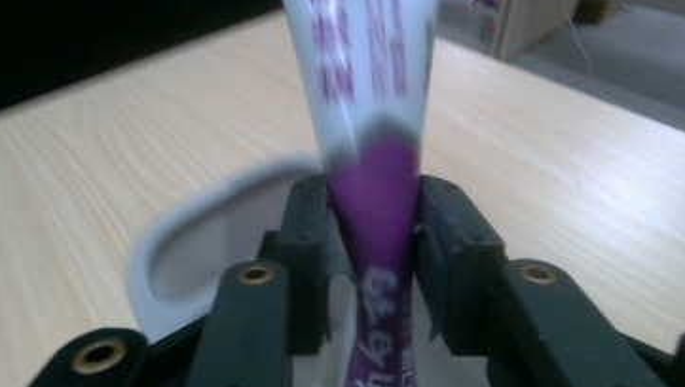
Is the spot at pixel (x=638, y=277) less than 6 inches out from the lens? no
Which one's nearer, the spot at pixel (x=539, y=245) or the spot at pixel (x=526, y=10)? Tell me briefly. The spot at pixel (x=539, y=245) sits closer.
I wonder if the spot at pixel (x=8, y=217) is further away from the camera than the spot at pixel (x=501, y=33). no
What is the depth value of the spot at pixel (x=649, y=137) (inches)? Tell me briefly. 12.9 inches.
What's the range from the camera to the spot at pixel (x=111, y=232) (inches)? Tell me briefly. The spot at pixel (x=111, y=232) sits about 10.6 inches away.
